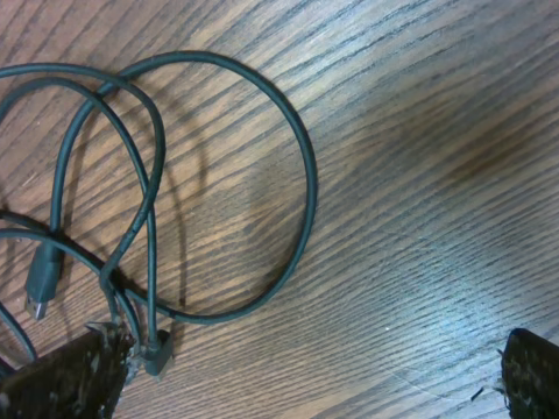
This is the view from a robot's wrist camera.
> How much do the fingers need to go left or right to get in line with the small plug at <43, 274> in mm? Positive means right.
-139
> How far must the end effector move forward until its tips are level with the small plug at <43, 274> in mm?
84
